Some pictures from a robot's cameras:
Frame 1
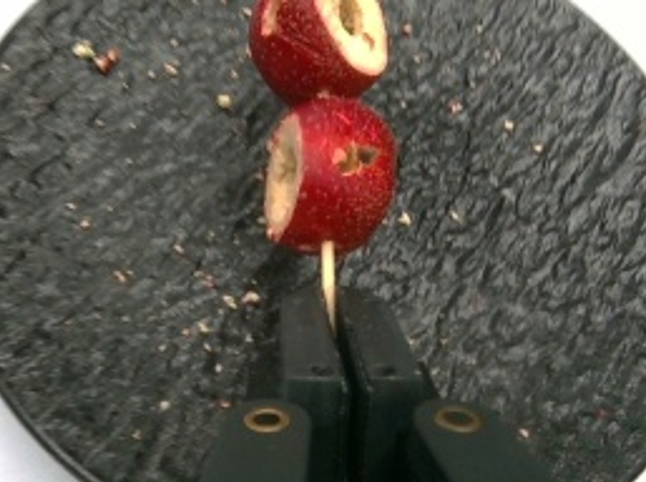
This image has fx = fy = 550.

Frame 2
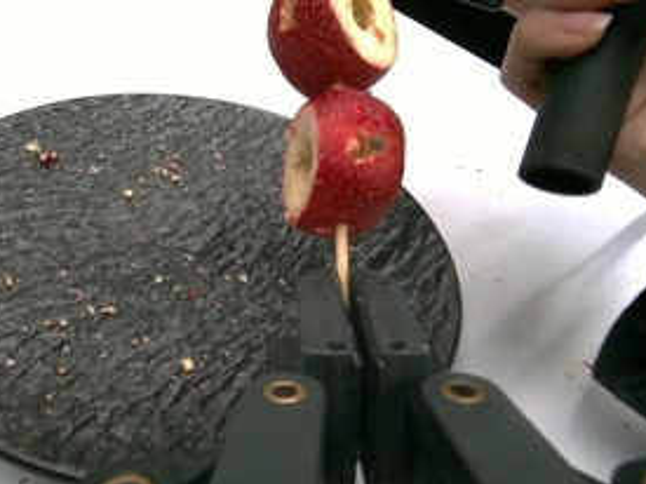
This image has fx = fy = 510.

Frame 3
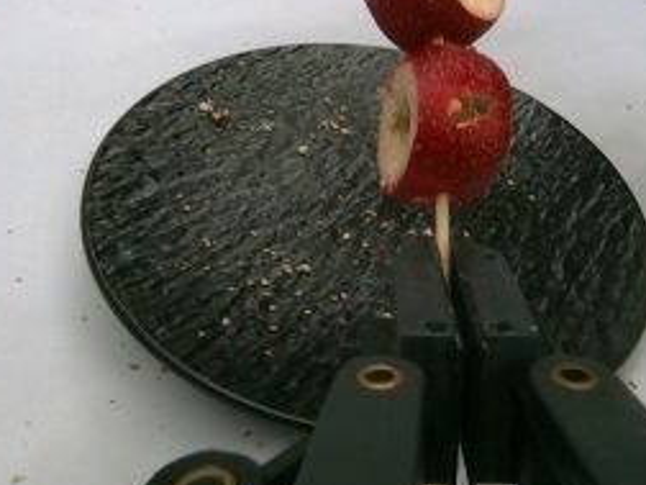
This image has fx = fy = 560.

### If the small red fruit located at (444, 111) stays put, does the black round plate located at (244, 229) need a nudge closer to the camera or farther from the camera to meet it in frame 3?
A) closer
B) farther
A

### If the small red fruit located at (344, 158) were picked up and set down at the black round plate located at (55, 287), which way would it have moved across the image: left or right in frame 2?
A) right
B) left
B

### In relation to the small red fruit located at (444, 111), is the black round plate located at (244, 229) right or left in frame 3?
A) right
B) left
B

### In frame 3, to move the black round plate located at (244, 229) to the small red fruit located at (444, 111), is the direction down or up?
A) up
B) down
A

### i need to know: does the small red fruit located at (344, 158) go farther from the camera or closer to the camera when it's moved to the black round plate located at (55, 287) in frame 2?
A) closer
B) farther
B

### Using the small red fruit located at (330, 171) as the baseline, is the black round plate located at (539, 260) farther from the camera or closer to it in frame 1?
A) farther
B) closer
A

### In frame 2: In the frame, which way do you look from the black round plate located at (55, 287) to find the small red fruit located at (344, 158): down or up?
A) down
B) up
B

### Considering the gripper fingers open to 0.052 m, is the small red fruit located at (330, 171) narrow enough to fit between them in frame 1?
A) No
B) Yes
B

